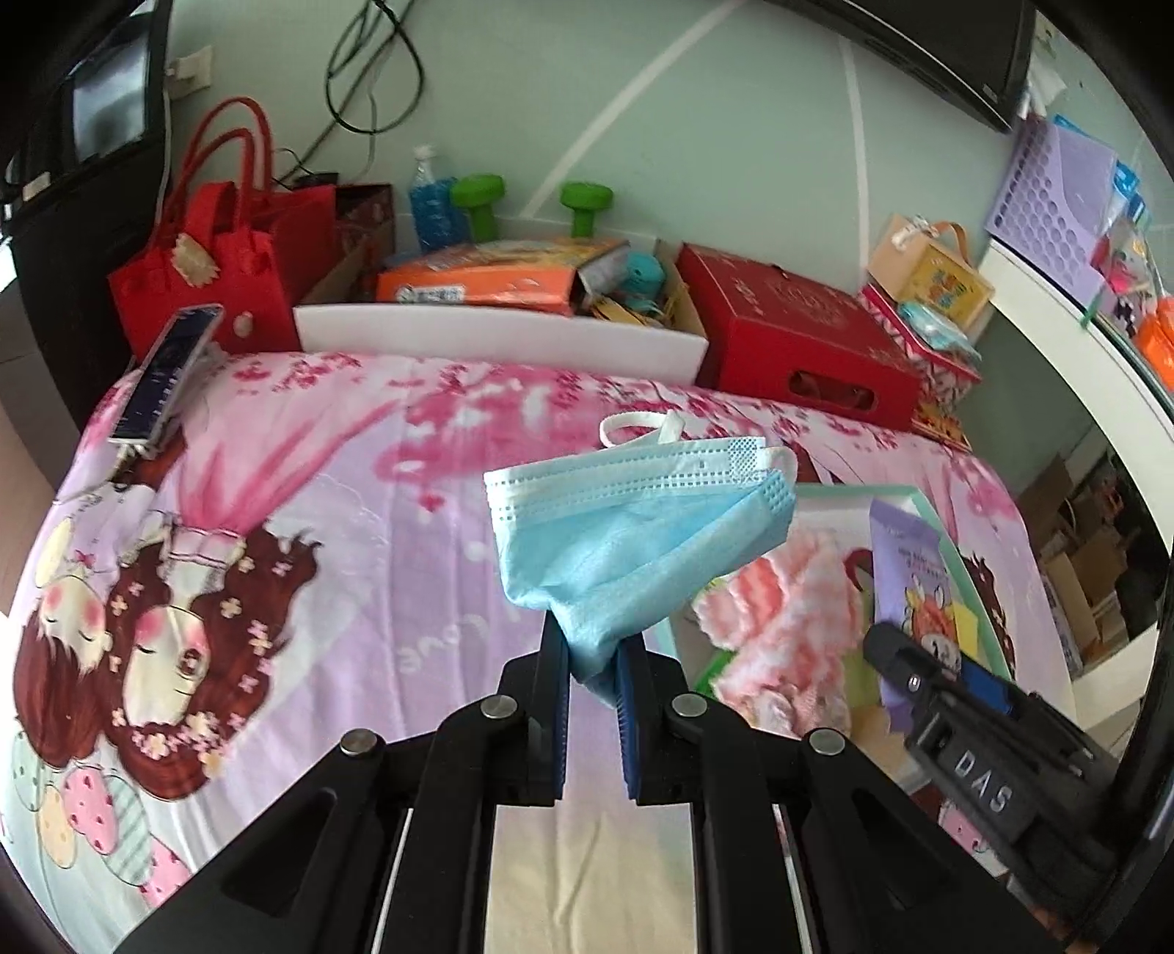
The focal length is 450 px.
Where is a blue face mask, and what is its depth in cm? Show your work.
Location: (609, 538)
Edges: (524, 606), (710, 439)
Apparent span = sqrt((710 - 524)**2 + (606 - 439)**2) = 250 px
Real span ~ 6.7 cm
Depth = focal length * real span / apparent span = 450 * 6.7 / 250 = 12.1 cm
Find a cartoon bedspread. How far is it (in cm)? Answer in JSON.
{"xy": [287, 581], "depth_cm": 23.0}
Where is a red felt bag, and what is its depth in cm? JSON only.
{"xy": [246, 246], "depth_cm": 29.9}
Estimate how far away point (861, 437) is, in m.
0.422
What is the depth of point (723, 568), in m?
0.112
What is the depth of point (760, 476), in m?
0.116
